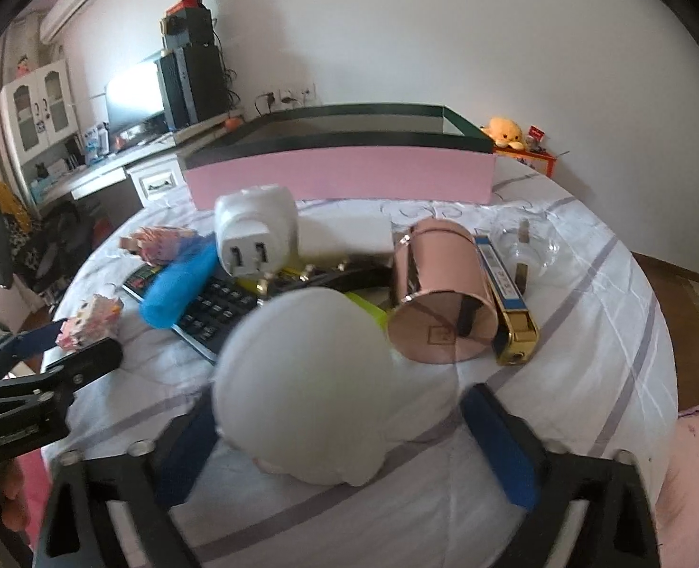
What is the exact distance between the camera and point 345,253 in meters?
0.14

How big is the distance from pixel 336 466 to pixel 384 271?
0.306ft

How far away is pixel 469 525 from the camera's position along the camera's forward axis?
65 millimetres

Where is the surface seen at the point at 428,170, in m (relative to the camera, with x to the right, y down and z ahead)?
(0.063, -0.091, 0.217)

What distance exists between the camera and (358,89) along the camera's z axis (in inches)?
42.49

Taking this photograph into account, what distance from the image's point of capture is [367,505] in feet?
0.25

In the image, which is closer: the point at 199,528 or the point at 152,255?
the point at 199,528

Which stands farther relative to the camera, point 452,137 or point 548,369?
point 452,137

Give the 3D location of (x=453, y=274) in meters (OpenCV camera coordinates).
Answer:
(0.040, -0.004, 0.106)

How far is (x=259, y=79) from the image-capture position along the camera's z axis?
1080mm

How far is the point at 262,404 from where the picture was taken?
0.06 meters

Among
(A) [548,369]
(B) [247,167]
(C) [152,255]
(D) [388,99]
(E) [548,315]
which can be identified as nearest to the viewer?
(A) [548,369]

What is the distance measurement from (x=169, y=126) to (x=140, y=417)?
1.30 meters

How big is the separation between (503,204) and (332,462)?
0.794 ft

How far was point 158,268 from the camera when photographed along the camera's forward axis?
173 mm

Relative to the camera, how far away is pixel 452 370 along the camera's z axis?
0.374 feet

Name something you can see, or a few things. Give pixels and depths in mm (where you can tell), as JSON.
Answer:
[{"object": "glass ashtray", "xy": [527, 251]}, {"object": "gold lighter", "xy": [513, 308], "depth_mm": 115}, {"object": "rose-gold cup", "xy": [442, 293], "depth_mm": 101}, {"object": "white plug adapter", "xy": [256, 232], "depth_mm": 130}]

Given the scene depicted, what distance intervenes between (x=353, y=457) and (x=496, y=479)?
0.05 m
